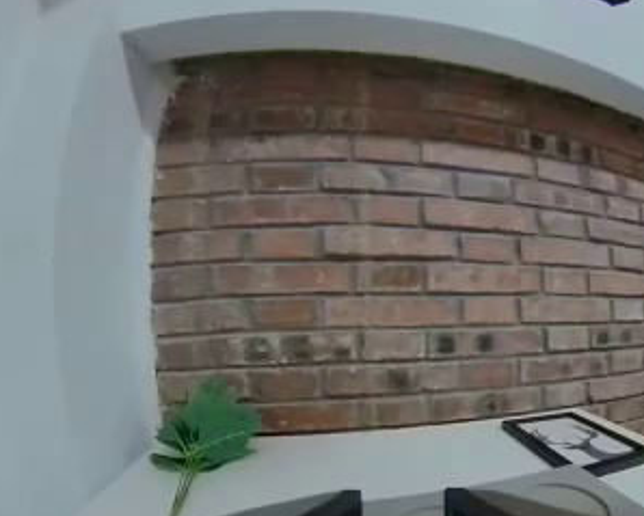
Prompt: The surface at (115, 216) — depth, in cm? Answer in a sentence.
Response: Measured from the camera, the surface at (115, 216) is 49.3 cm away.

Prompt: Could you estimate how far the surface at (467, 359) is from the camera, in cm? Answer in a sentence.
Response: The distance from the camera to the surface at (467, 359) is 51.8 cm.

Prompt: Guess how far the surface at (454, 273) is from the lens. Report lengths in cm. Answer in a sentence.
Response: From where the picture was taken, the surface at (454, 273) is about 54.6 cm away.

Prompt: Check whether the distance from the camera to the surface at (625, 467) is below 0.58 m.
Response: yes

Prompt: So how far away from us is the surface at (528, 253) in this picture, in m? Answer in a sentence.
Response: The depth of the surface at (528, 253) is 0.547 m.

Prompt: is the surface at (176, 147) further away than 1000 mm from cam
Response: no

